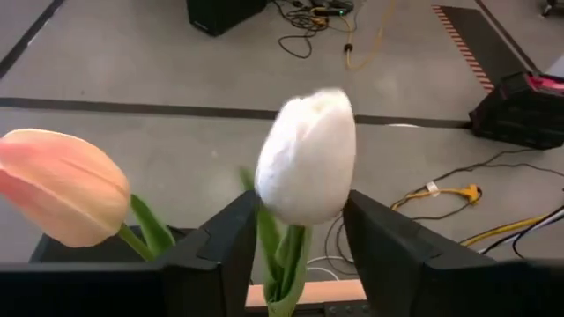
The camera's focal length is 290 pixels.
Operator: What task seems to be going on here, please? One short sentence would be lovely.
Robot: The gripper seems to be picking up or handling a tulip.
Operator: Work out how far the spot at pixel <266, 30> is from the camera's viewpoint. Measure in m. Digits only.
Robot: 2.14
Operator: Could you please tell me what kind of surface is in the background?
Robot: A grey floor with dark lines
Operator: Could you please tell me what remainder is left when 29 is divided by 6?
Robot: A remainder of 5
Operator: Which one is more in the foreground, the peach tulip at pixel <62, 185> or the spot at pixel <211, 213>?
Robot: peach tulip at pixel <62, 185>
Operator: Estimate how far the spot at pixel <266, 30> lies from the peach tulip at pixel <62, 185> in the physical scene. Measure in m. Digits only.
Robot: 2.25
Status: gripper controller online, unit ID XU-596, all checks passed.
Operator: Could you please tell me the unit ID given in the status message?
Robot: XU-596
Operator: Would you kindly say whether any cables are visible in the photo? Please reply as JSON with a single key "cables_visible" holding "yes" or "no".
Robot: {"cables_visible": "yes"}
